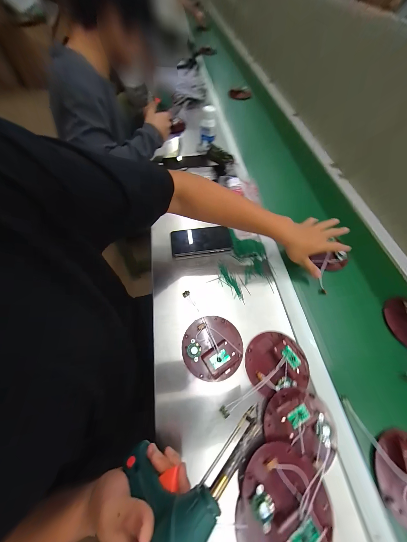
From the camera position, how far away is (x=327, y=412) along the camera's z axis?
1.016ft

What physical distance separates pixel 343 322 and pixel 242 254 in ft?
1.138

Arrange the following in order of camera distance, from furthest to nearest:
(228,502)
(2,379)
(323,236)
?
1. (323,236)
2. (228,502)
3. (2,379)

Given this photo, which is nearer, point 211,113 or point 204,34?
point 211,113

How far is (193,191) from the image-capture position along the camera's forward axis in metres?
0.314

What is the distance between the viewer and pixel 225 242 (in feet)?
1.539

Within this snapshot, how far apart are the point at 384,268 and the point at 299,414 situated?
1.336ft

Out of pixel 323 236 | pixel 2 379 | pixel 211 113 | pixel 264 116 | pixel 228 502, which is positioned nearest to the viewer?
pixel 2 379

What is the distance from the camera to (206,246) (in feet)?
1.523

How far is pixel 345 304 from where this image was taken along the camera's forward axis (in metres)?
0.489

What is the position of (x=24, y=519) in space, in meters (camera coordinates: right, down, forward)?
(-0.213, 0.295, 0.210)

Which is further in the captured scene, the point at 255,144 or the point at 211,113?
the point at 255,144

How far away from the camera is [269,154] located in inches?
51.03

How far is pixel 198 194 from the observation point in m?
0.317

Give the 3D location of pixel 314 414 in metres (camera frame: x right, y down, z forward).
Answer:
(0.185, 0.238, 0.294)

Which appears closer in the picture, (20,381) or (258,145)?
(20,381)

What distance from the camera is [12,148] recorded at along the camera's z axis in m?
0.161

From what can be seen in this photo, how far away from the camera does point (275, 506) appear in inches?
9.63

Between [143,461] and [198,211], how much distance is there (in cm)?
40.4

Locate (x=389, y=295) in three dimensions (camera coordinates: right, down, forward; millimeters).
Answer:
(457, 61, 434)

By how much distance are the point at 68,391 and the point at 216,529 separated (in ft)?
1.033

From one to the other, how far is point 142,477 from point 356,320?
0.568m

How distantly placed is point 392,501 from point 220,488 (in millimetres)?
311
